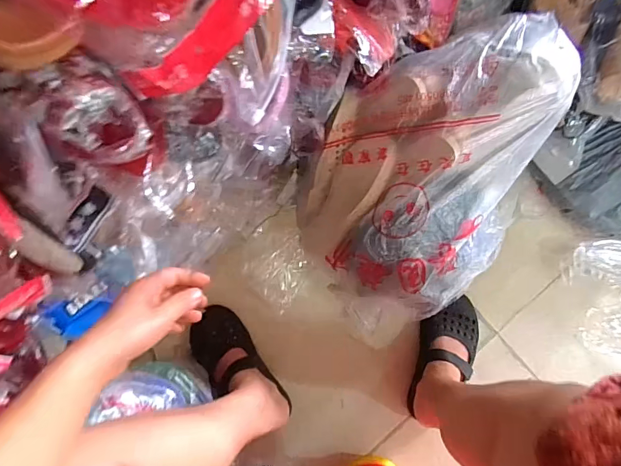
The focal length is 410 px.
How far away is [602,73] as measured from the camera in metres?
0.60

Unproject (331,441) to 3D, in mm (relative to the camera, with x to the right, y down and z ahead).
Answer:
(38, 382, 720)

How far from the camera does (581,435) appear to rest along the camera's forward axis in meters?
0.23

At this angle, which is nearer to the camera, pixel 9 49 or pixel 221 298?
pixel 9 49

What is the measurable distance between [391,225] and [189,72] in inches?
13.28

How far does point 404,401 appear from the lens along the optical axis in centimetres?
72.8

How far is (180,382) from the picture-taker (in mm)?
641

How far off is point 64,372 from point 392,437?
1.999ft

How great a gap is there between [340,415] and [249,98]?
0.58m

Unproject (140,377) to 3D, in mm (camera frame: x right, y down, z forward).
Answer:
(-252, 216, 611)

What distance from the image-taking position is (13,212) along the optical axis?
415mm

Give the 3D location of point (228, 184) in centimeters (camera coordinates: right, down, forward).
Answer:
(-13.1, -7.7, 67.1)

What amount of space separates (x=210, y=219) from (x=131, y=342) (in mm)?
336

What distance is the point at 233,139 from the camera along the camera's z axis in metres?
0.56

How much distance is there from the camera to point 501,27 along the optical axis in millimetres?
555

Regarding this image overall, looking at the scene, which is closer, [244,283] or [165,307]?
[165,307]

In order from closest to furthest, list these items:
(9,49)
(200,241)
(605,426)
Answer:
(605,426)
(9,49)
(200,241)

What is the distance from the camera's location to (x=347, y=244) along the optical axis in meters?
0.62

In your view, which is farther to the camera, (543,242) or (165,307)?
(543,242)

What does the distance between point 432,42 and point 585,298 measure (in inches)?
21.46

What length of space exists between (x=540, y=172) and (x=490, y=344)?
328mm

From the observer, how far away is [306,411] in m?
0.73

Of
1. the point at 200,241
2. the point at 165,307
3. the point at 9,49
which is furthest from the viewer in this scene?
the point at 200,241
